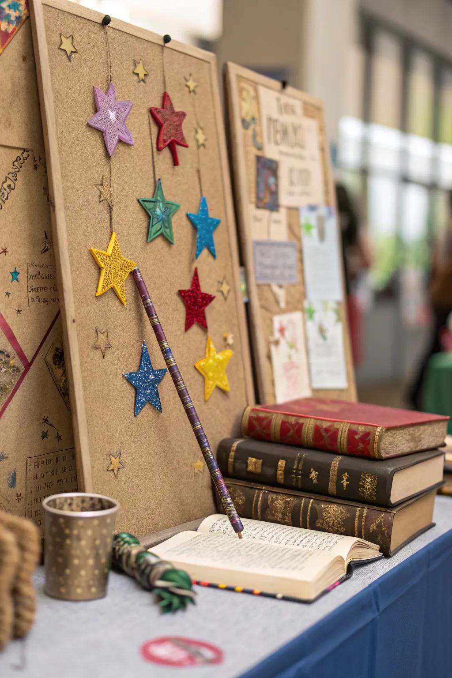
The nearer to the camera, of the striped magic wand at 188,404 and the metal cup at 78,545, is the metal cup.
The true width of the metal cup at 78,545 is 6 cm.
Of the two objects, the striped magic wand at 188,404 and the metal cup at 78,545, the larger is the striped magic wand.
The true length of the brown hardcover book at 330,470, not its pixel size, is 25 cm.
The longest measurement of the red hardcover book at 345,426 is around 24 cm.
